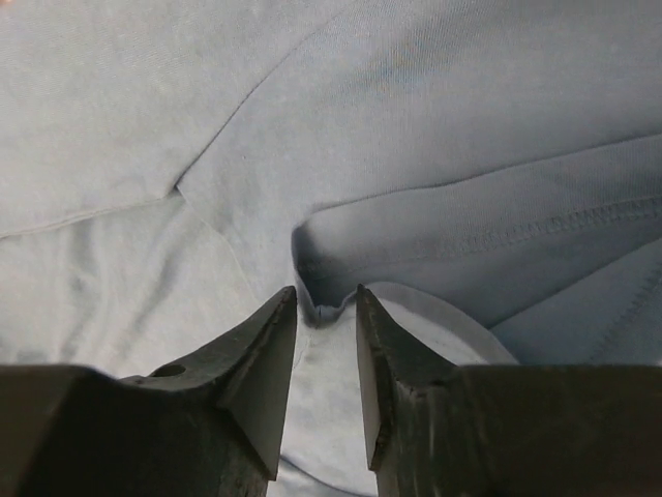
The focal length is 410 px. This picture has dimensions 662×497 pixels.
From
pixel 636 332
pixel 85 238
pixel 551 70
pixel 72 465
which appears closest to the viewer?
pixel 72 465

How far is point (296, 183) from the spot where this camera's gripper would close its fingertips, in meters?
0.04

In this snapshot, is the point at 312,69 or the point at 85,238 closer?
the point at 312,69

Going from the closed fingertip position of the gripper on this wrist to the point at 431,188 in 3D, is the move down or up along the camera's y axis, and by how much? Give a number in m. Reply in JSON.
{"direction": "up", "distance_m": 0.038}

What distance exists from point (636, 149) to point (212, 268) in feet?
0.55

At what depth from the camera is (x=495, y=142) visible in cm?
13.1

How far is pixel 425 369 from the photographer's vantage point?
7.6 centimetres

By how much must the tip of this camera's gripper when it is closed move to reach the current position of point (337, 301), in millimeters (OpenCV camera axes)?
(5, 4, 19)

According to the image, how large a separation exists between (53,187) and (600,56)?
0.23 metres

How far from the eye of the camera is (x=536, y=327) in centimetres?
15.1

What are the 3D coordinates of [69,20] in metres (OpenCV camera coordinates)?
(-0.102, -0.086, 0.152)

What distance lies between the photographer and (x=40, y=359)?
0.847 ft

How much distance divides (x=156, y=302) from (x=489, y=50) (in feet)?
0.60

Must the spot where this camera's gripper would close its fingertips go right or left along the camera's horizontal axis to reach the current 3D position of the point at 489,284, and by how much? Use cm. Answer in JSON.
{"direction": "right", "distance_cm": 6.2}

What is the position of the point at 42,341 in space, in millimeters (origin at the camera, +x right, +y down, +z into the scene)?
(-183, 59, 249)

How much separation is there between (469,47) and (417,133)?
1.16 inches

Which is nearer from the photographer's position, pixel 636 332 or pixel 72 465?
pixel 72 465

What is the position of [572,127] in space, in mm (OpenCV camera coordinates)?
(72, -36, 123)

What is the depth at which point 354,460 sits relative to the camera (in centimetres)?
21.4

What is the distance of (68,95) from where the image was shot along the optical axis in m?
0.17

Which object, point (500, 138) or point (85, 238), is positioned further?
point (85, 238)

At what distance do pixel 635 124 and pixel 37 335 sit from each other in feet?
1.04

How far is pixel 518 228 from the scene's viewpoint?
0.14 meters

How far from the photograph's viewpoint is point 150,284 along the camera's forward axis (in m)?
0.20

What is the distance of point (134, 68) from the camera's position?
154 mm

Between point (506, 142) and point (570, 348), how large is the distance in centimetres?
8.1

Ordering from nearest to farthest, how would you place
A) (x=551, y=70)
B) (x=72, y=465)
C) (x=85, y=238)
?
(x=72, y=465) → (x=551, y=70) → (x=85, y=238)
